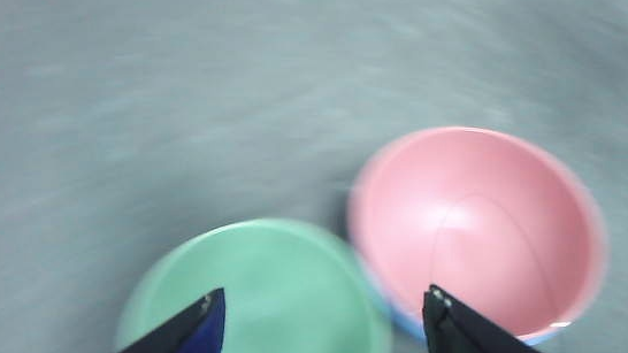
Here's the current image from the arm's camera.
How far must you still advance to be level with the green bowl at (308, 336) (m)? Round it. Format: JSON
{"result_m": 0.20}
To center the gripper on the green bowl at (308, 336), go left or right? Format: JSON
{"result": "left"}
